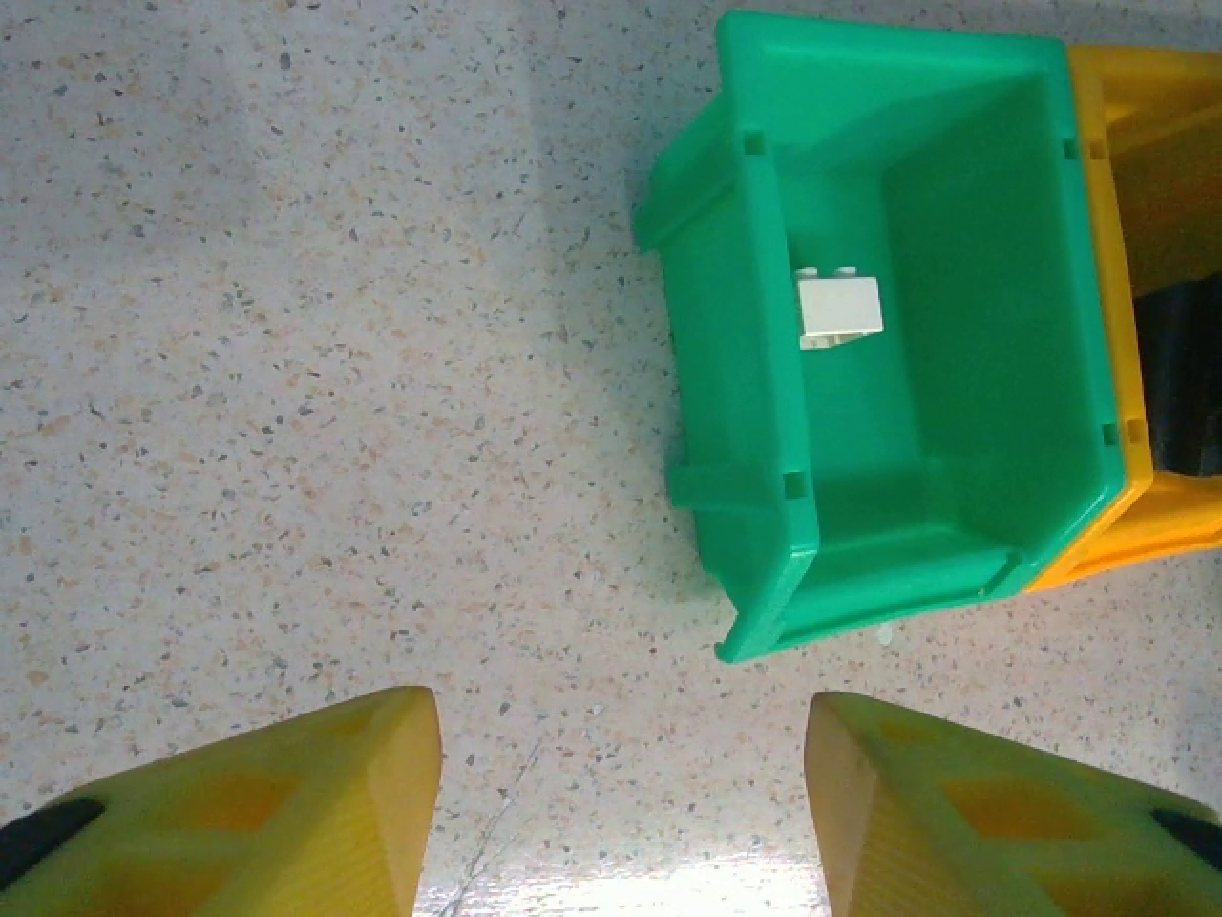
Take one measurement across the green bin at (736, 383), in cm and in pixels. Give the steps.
Physical size ≈ 13.2 cm
Opposite edges: (674, 345), (1096, 286)
Size in pixels = √((1096 - 674)² + (345 - 286)²) = 426 px
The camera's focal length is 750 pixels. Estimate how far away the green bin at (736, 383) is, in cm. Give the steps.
Distance = focal length · physical size / size in pixels = 750 · 13.2 / 426 = 23.2 cm
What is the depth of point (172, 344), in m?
0.217
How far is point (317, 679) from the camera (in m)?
0.224
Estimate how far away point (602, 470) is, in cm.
25.7
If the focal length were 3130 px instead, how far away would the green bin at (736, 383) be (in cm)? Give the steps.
Distance = focal length · physical size / size in pixels = 3130 · 13.2 / 426 = 97.0 cm
